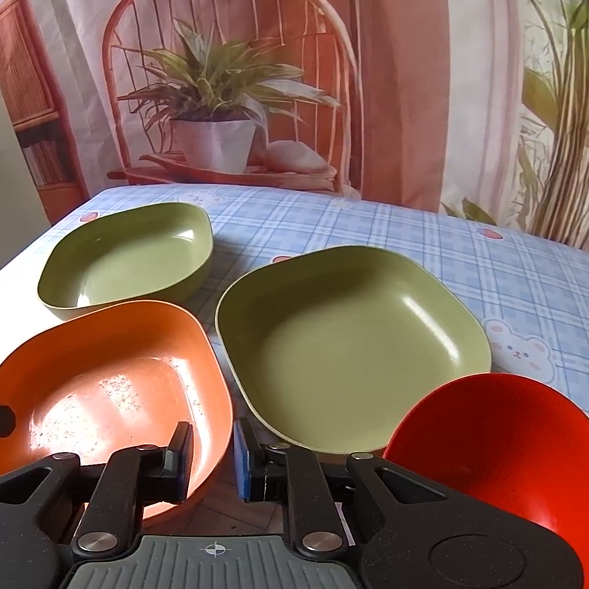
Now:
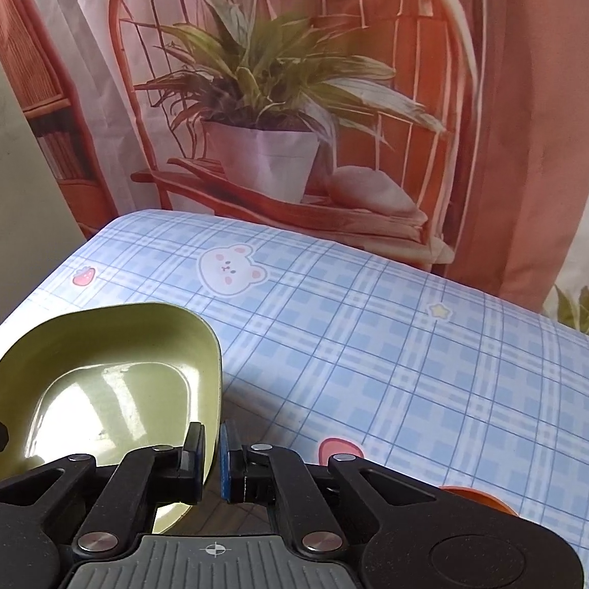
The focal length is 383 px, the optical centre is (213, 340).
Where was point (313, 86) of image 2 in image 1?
[250, 87]
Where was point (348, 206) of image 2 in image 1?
[278, 171]
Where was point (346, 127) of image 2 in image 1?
[273, 113]
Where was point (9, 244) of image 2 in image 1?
out of view
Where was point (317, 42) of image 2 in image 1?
[253, 57]
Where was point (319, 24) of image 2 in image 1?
[254, 45]
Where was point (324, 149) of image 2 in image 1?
[259, 131]
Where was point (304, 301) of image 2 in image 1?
[252, 208]
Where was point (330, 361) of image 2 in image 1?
[273, 230]
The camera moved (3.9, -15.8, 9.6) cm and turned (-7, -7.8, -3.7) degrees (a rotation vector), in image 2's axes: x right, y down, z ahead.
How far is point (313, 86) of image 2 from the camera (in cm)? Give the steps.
Same point in image 1: (250, 87)
Lens distortion: too large to triangulate
Depth by eye ≈ 28.6 cm
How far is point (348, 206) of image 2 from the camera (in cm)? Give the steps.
Same point in image 1: (278, 171)
Lens distortion: too large to triangulate
Depth by eye ≈ 37.2 cm
